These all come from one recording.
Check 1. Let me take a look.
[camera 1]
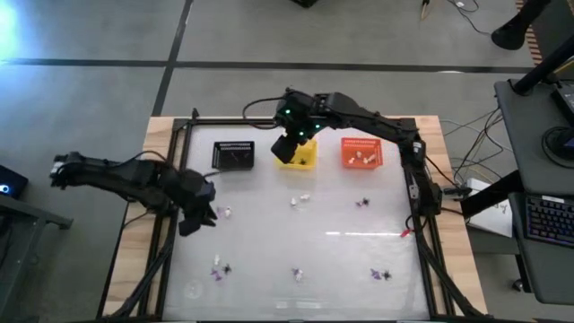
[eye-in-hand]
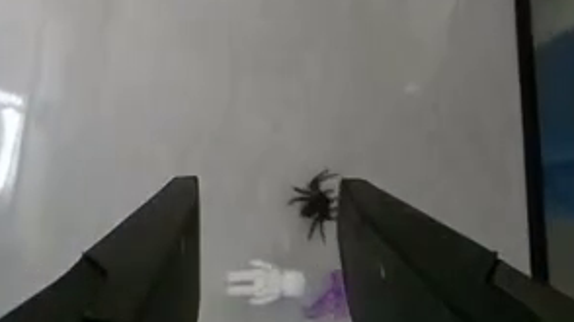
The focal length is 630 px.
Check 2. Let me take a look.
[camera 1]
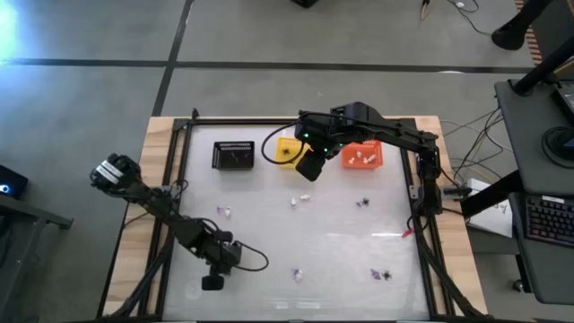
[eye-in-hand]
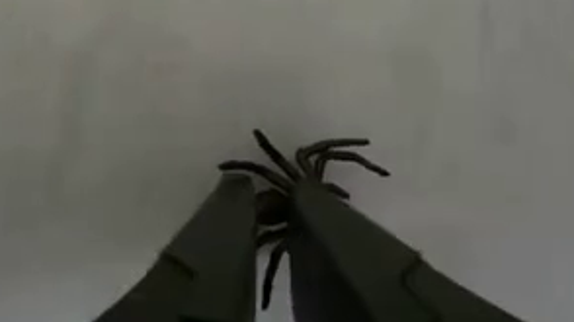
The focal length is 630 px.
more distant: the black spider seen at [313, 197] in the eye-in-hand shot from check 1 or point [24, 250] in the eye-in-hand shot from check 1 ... The black spider seen at [313, 197] in the eye-in-hand shot from check 1.
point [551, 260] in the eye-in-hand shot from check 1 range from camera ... 411 mm.
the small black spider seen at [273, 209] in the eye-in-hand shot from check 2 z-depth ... 98 mm.
